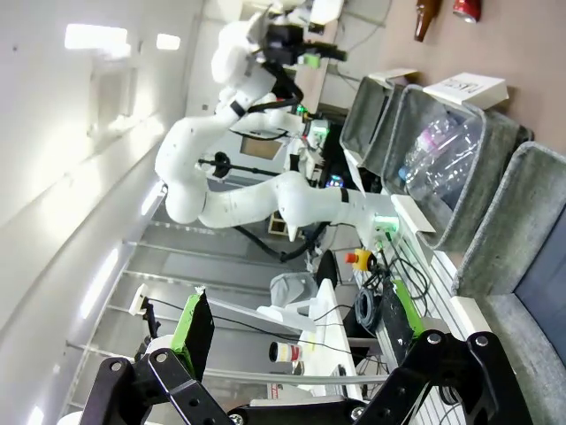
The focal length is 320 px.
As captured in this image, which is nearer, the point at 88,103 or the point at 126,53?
the point at 88,103

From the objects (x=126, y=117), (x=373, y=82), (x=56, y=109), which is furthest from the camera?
(x=126, y=117)

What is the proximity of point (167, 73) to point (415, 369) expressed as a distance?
4720mm

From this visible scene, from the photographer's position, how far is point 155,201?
4.541 m

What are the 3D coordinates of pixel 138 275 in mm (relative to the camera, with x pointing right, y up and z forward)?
(-1715, -684, 3551)

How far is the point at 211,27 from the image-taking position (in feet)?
15.575

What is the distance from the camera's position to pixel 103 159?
2.756 metres

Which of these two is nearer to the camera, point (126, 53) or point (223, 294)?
point (126, 53)

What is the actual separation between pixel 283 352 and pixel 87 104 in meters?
2.445

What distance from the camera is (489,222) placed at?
1.087 ft

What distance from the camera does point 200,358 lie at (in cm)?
12.4

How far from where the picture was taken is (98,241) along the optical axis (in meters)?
2.990

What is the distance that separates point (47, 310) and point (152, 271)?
5.565ft

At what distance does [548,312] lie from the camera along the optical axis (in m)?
0.290

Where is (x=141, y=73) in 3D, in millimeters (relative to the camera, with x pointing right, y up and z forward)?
(-1615, 1658, 3191)

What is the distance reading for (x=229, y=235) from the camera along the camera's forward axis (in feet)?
15.499

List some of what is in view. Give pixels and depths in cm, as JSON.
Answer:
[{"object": "CAN basket", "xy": [508, 189], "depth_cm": 31.1}]

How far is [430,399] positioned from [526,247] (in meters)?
0.530
